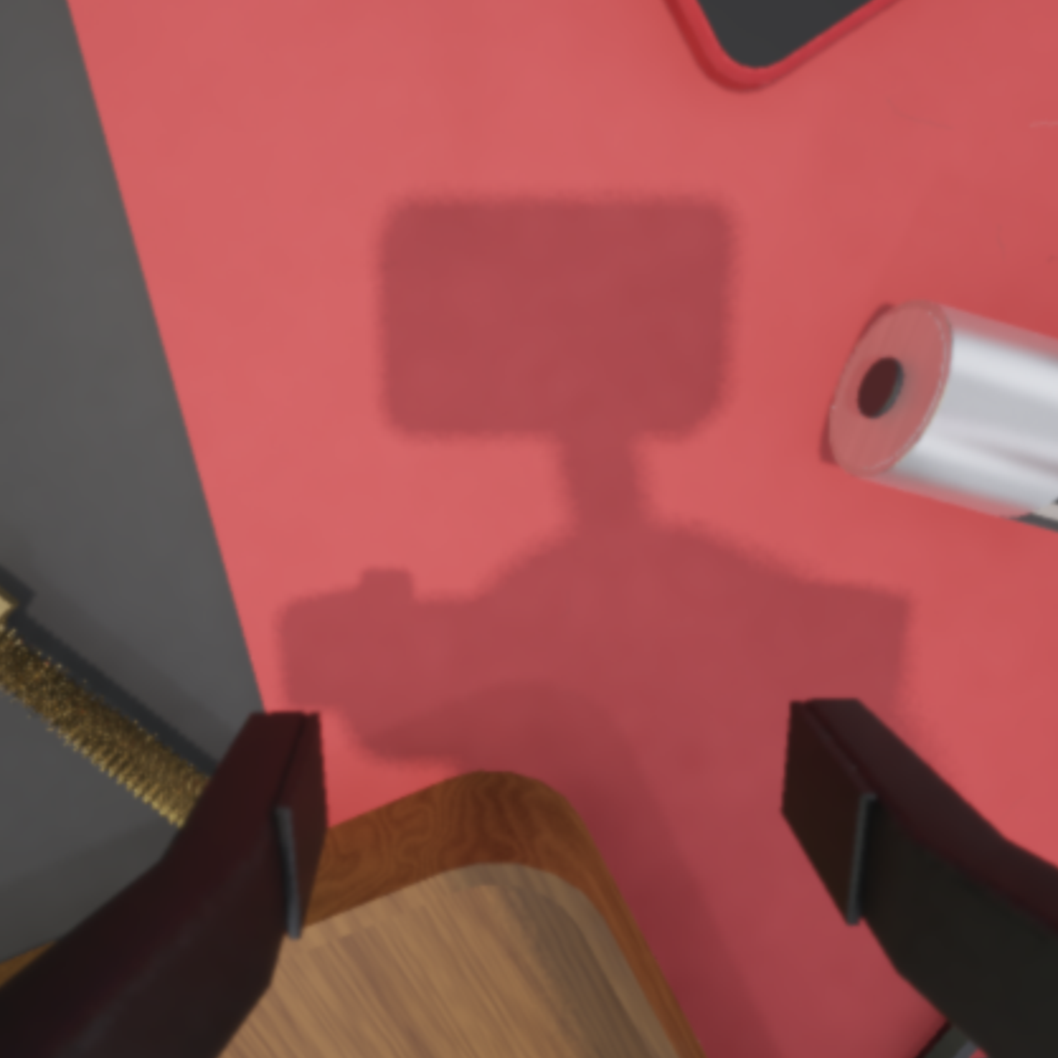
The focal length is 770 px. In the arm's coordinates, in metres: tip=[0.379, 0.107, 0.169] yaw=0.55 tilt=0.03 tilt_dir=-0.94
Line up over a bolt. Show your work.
Bolt: at (105, 737)
Going straight down, the gripper lands at: (516, 550)
Gap right in the image ≈ -0.088 m
Gap up in the image ≈ -0.035 m
Image right, in the arm's axes = (cos(yaw), sin(yaw)) = (cos(0.55), sin(0.55)) = (0.853, 0.523)
Image up, in the arm's axes = (-sin(yaw), cos(yaw)) = (-0.523, 0.853)
Move = gap right × image right + gap up × image up = -0.088 × (0.853, 0.523) + (-0.035) × (-0.523, 0.853) = (-0.057, -0.076) m
New position = tip + move = (0.379, 0.107) + (-0.057, -0.076) = (0.322, 0.031) m
Length of the move = √((-0.057)² + (-0.076)²) = 0.095 m
Lined up before moving (within 0.02 m)? 0.095 ≥ 0.02, so no
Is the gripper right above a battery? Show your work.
Battery: at (1054, 435)
Going straight down, the gripper lands at: (516, 550)
Gap right in the image ≈ 0.085 m
Gap up in the image ≈ 0.031 m
Image right, in the arm's axes = (cos(yaw), sin(yaw)) = (cos(0.55), sin(0.55)) = (0.853, 0.523)
Image up, in the arm's axes = (-sin(yaw), cos(yaw)) = (-0.523, 0.853)
Move = gap right × image right + gap up × image up = 0.085 × (0.853, 0.523) + 0.031 × (-0.523, 0.853) = (0.056, 0.071) m
New position = tip + move = (0.379, 0.107) + (0.056, 0.071) = (0.435, 0.178) m
Length of the move = √(0.056² + 0.071²) = 0.090 m
Lined up (within 0.02 m)? 0.090 ≥ 0.02, so no
